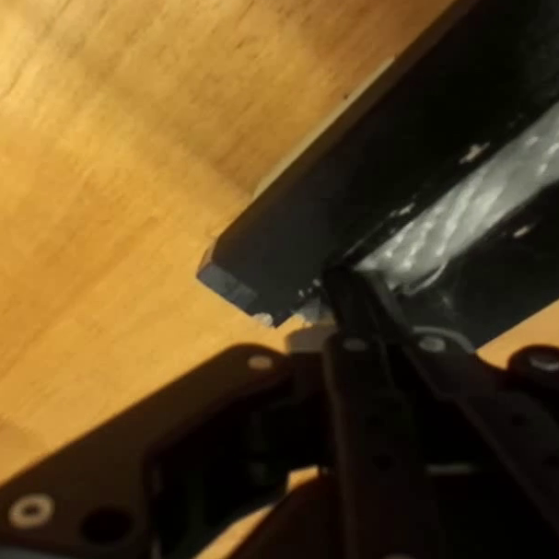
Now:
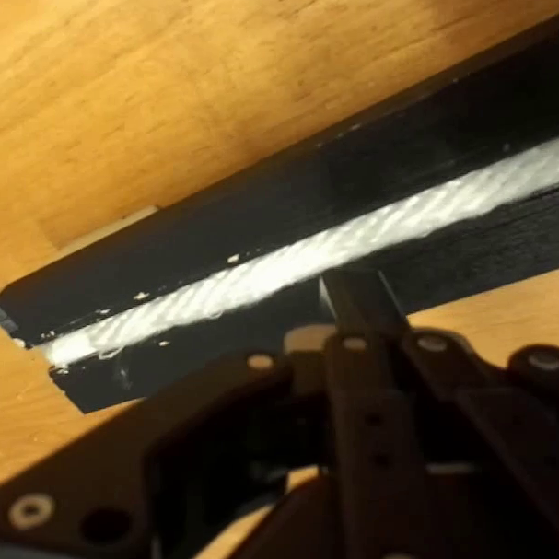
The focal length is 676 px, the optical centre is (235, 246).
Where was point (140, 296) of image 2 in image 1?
[476, 156]
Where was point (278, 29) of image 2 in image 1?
out of view
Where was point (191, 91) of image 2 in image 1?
out of view
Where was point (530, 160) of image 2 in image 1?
out of view
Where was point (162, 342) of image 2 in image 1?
[526, 230]
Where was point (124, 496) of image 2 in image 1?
on the gripper
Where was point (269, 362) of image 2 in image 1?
on the gripper
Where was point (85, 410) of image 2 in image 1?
hidden
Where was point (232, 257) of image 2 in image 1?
out of view
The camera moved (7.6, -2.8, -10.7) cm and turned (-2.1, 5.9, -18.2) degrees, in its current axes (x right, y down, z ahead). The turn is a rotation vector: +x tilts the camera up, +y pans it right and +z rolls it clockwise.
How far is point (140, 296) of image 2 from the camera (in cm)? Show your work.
Same point in image 1: (476, 156)
Lens distortion: small
With the camera's turn undone = (476, 156) rotated by (2.1, -5.9, 18.2) degrees = (421, 201)
Disparity in x = 421 - 140 = 281 px
Pixels from centre = 421 - 235 = 186 px
Depth = (focal length · move right - pixels from centre · move ahead) / disparity = (676 · 7.6 - 186 · (-10.7)) / 281 = (5137.6 - (-1990.2)) / 281 = 7127.8 / 281 = 25.4 cm
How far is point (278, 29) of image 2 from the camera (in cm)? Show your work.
Same point in image 1: out of view, so can't triangulate
Estimated depth ≈ 24.4 cm
